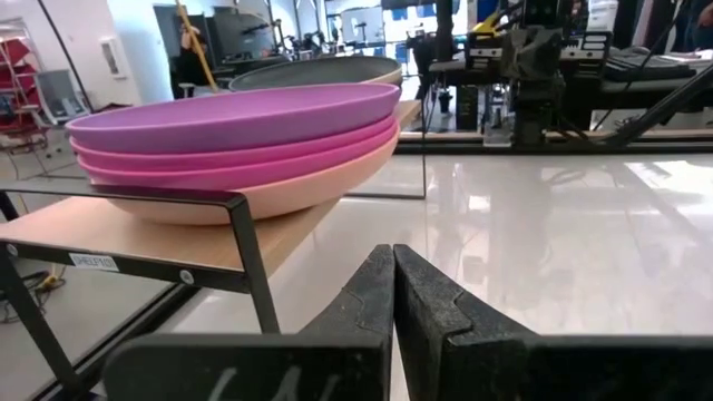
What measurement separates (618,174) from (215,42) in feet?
14.687

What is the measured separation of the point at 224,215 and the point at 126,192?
4.4 cm

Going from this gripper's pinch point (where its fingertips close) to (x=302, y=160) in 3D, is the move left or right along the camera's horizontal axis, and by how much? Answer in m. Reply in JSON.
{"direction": "left", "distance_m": 0.036}

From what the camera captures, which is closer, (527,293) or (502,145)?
(527,293)

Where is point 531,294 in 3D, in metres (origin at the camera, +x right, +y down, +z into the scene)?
(0.166, 0.087, 0.345)

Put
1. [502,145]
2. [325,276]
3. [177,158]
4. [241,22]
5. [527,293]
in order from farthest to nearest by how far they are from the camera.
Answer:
[241,22] > [502,145] > [325,276] > [527,293] > [177,158]

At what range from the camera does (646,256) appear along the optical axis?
37.4cm

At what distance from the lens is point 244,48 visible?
13.941ft

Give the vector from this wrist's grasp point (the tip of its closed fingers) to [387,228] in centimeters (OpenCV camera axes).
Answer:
(2.8, 1.5, 38.2)

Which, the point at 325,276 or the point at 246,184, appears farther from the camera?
the point at 325,276

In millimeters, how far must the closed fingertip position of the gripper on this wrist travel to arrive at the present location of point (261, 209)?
85

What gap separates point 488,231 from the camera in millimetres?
457

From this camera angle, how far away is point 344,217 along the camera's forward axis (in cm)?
53.7

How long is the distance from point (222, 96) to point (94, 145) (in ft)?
0.530

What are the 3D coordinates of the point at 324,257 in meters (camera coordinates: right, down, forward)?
(-0.043, 0.067, 0.447)

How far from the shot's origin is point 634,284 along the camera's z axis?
339 millimetres

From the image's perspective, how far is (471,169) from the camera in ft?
2.124

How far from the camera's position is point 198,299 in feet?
1.307

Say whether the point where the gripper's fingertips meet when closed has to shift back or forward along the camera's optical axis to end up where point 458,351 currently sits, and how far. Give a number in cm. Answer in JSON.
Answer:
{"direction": "back", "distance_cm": 5.7}

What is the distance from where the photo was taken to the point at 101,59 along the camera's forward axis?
507.5 cm

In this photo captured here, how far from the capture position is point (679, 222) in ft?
1.392

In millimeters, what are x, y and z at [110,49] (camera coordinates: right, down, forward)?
(-3531, -2194, 5064)

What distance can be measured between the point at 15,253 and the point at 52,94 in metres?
5.949

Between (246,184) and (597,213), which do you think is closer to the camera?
(246,184)

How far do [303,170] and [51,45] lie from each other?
6.574m

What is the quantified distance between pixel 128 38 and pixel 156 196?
6.390 metres

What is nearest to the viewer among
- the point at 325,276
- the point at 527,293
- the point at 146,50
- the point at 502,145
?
the point at 527,293
